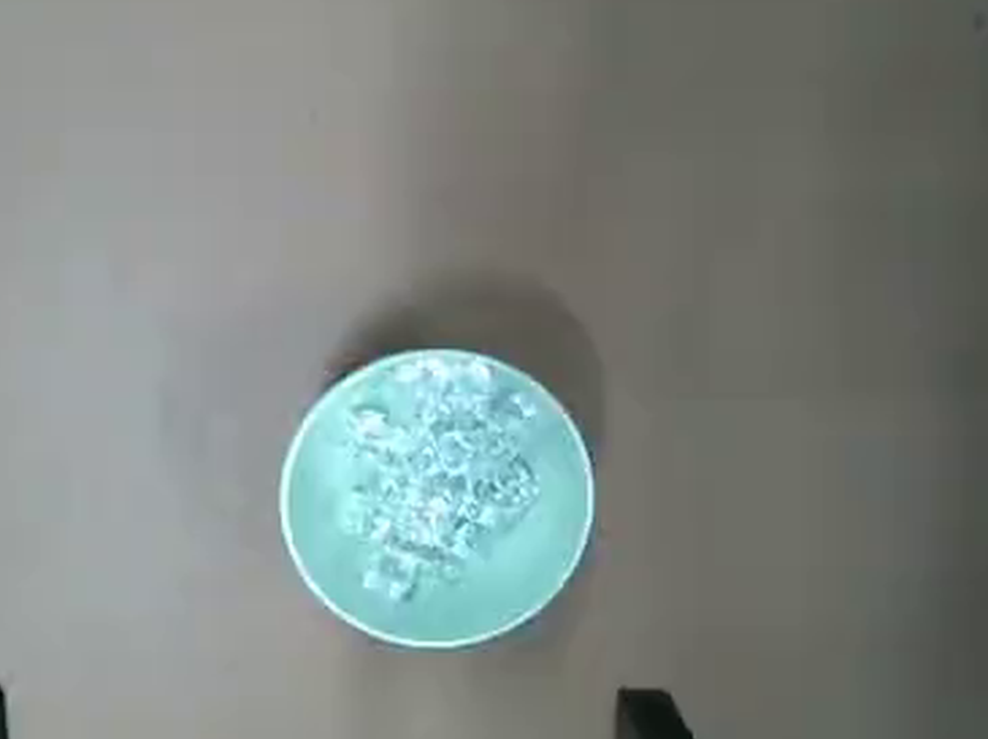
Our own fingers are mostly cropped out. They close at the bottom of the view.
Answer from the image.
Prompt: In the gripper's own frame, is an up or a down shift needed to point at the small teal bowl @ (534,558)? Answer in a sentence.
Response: In the gripper frame, the vertical direction toward the small teal bowl @ (534,558) is down.

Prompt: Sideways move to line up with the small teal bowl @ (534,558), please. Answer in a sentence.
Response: The left/right displacement of the small teal bowl relative to the tool tip is 7.6 centimeters to the right.

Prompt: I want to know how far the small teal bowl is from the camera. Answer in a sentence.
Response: In this image, the depth of the small teal bowl is roughly 47.8 centimeters.

